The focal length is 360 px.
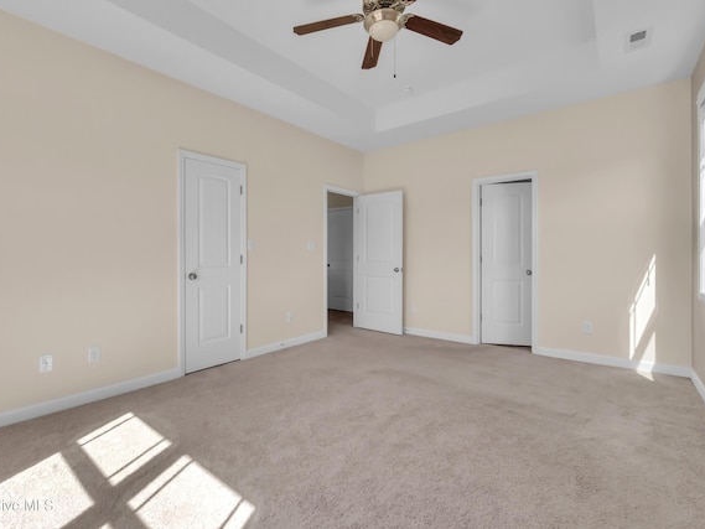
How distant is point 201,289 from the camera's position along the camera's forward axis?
3512 mm

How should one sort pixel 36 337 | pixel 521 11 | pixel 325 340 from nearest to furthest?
pixel 36 337
pixel 521 11
pixel 325 340

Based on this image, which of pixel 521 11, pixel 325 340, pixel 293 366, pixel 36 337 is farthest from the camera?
pixel 325 340

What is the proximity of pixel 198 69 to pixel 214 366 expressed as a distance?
279 cm

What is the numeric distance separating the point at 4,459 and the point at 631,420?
388cm

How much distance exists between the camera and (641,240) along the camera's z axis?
12.0 ft

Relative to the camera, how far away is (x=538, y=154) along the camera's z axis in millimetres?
4218

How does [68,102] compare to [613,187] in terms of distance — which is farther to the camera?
[613,187]

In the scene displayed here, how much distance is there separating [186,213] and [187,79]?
1.24m

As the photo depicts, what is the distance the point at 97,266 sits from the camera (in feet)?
9.12

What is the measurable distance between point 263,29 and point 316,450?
3268mm

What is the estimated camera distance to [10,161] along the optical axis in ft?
7.76

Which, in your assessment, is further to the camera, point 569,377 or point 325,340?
point 325,340

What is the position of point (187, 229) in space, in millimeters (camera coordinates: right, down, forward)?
(-1568, -329, 3388)

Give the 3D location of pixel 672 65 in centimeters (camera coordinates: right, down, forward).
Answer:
(276, -173, 324)

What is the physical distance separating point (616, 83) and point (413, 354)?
11.0ft

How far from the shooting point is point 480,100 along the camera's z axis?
3978 mm

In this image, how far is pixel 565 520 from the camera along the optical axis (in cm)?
157

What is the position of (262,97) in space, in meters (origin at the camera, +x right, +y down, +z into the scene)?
(-0.93, -1.72, 3.70)

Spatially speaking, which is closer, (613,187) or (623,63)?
(623,63)

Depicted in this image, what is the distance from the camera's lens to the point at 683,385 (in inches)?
126

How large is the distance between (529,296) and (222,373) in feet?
12.0

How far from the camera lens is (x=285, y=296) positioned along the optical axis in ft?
14.6
